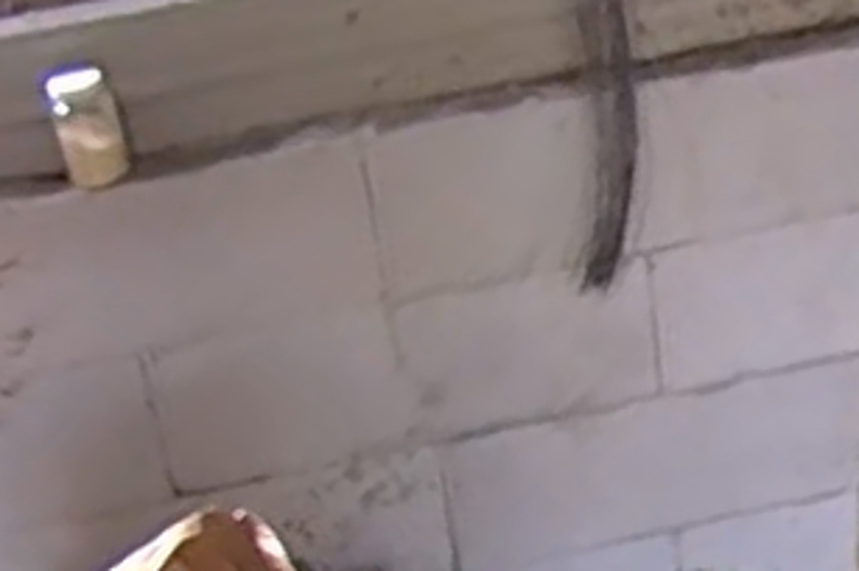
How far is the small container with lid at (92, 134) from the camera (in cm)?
166.2
